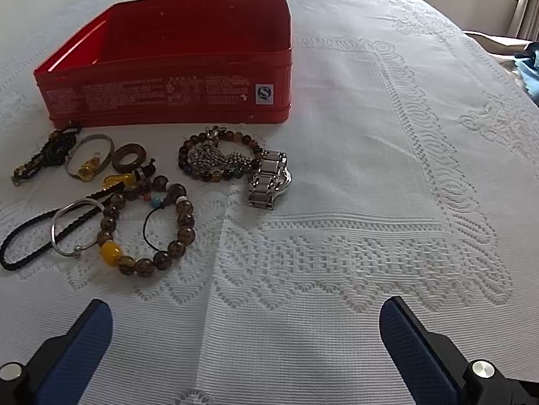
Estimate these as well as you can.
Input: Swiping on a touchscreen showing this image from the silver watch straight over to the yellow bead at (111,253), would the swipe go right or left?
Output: Left
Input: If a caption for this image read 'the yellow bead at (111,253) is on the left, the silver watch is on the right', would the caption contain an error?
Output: No
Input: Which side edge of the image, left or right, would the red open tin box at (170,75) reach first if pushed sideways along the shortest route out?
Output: Left
